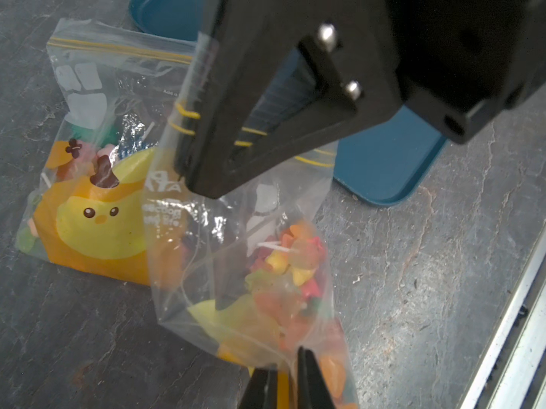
Prompt: right shift needed to reach the ziploc bag seen at column 118, row 70? (Y/N)
Response: N

Prompt: If I want the jaws centered on the blue tray seen at column 385, row 159 vertically in the wrist view, how far up or down do I go?
Response: up: 2.4 cm

Prompt: How far does the blue tray seen at column 385, row 159 sit to either side of the jaws?
Response: right: 9.9 cm

Prompt: What's the approach-axis offset to the blue tray seen at column 385, row 159 from the fingertips?
Response: 19.3 cm

Prompt: Looking at the wrist feed, should the fingers be moved up or down to point at the ziploc bag seen at column 118, row 70?
Response: up

Prompt: In the direction the gripper is pointing, how far off is the ziploc bag seen at column 118, row 70?
Response: 18.8 cm

